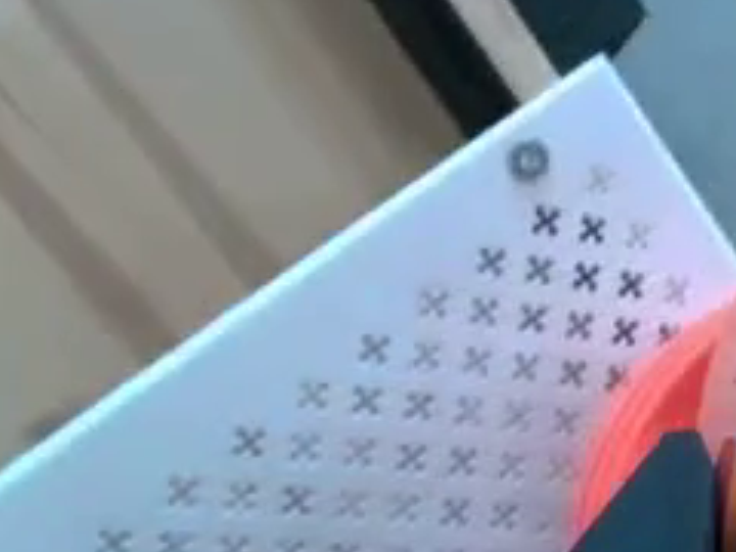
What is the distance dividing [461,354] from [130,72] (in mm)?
201

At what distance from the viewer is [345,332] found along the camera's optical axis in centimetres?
22.2

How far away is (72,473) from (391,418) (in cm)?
6.3

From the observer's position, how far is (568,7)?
0.425 meters

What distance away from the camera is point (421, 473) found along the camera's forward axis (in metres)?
0.222

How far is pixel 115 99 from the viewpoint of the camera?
37.4 centimetres

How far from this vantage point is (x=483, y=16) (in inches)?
14.84

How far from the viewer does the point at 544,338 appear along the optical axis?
0.742 ft

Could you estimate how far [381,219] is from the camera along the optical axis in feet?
0.733

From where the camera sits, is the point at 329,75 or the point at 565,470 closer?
the point at 565,470

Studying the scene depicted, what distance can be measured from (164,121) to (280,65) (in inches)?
1.76

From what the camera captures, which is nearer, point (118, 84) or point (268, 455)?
point (268, 455)

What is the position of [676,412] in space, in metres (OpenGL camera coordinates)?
(0.066, -0.030, -0.206)

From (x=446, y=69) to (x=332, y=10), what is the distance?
4.6 centimetres

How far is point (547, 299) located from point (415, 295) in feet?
0.099

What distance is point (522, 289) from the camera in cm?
22.6

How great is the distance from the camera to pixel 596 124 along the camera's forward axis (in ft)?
0.751

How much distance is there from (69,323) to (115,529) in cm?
16.3

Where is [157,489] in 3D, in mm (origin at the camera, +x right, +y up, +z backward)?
(-41, -44, -218)

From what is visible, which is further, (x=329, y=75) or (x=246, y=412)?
(x=329, y=75)

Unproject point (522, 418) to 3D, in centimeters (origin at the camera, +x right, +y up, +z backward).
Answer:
(3.5, -3.3, -22.5)
